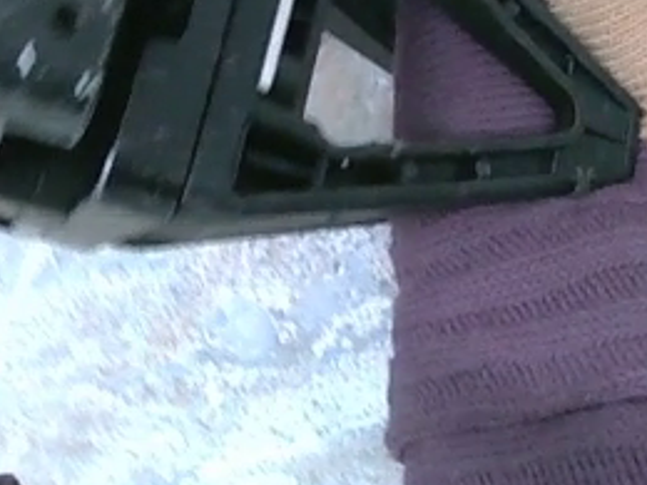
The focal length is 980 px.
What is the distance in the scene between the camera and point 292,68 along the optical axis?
0.408ft

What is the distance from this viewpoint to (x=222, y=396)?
0.726 ft

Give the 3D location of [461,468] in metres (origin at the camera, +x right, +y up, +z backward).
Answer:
(0.020, -0.032, -0.142)

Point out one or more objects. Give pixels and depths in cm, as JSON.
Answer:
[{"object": "socks", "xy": [620, 299], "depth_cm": 13.8}]

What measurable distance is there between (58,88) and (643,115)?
0.333 ft

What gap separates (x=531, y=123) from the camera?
153mm

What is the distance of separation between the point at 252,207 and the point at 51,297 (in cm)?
16.6

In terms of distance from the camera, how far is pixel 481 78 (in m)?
0.152

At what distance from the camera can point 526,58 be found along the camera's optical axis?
0.482ft

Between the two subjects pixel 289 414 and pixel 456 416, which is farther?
pixel 289 414

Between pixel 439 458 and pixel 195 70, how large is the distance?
7.0 centimetres

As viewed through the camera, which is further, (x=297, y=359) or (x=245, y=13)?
(x=297, y=359)

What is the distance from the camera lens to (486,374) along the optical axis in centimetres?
14.1

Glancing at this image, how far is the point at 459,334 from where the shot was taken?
146mm

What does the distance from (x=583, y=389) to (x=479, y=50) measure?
55 millimetres

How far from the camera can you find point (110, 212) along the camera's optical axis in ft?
0.371

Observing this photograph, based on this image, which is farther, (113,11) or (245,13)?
(245,13)

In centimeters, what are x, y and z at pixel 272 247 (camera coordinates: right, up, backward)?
(-1.2, -0.1, -23.1)
